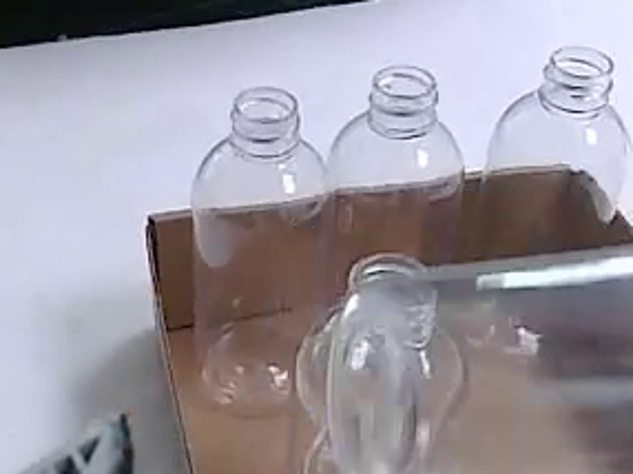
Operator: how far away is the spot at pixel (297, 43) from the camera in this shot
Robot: 608 mm
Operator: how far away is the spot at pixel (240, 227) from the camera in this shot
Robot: 365 mm
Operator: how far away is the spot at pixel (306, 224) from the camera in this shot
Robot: 366 mm
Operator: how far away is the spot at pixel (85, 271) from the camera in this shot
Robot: 459 mm
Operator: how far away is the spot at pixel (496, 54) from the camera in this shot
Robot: 597 mm
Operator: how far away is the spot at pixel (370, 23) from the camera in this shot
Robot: 624 mm
